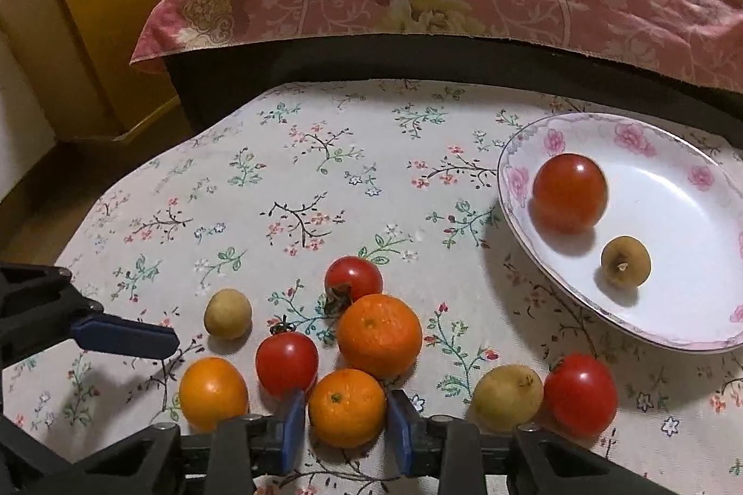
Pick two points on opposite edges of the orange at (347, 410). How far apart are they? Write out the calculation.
True size ≈ 3.0 cm
Endpoints: (347, 368), (347, 447)
Size in pixels = 447 - 368 = 79 px
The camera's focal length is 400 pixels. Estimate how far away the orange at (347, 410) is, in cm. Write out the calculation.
Distance = focal length × true size / size in pixels = 400 × 3.0 / 79 = 15.2 cm
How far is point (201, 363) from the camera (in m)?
0.17
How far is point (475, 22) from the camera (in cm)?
24.9
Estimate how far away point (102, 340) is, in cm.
15.4
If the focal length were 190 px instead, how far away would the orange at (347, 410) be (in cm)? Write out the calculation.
Distance = focal length × true size / size in pixels = 190 × 3.0 / 79 = 7.2 cm
